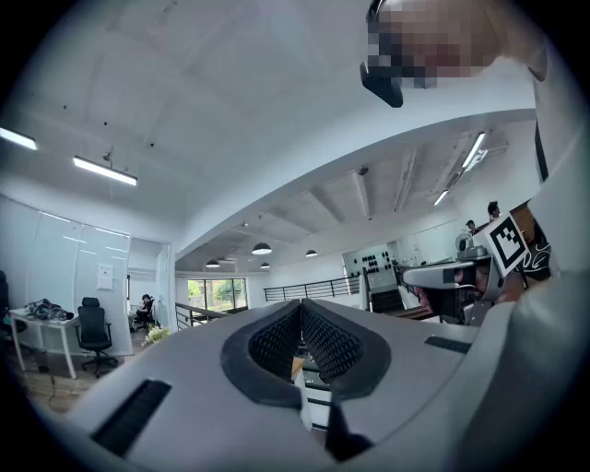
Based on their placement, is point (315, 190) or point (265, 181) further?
point (315, 190)

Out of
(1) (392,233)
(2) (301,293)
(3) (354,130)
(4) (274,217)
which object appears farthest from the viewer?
(2) (301,293)

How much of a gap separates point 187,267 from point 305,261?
588.3cm

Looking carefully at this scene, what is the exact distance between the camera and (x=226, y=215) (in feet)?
5.561

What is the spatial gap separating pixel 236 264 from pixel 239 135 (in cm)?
517.1

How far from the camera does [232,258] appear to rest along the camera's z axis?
5.829 meters

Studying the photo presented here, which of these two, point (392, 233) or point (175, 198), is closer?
point (175, 198)

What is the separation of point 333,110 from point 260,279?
351.92 inches

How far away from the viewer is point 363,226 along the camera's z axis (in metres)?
6.640

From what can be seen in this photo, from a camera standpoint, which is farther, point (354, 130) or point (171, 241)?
point (171, 241)

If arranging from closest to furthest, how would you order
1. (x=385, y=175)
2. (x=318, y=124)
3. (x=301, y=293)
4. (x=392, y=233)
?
(x=318, y=124) < (x=385, y=175) < (x=392, y=233) < (x=301, y=293)

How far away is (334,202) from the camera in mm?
4859

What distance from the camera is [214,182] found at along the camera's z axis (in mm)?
2230

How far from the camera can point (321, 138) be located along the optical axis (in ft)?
3.832

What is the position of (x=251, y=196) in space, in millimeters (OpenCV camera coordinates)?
(-509, -416, 1485)

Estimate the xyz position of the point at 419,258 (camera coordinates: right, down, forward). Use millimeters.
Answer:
(5951, 1196, 5392)

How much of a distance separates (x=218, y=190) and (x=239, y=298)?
7130 mm

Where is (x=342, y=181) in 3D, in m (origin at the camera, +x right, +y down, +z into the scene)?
(1.322, -1.532, 3.783)

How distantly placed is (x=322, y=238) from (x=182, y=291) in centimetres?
705.1

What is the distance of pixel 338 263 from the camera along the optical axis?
7165mm

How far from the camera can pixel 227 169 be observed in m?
2.065

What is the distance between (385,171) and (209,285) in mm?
8461

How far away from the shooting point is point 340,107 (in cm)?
114.6
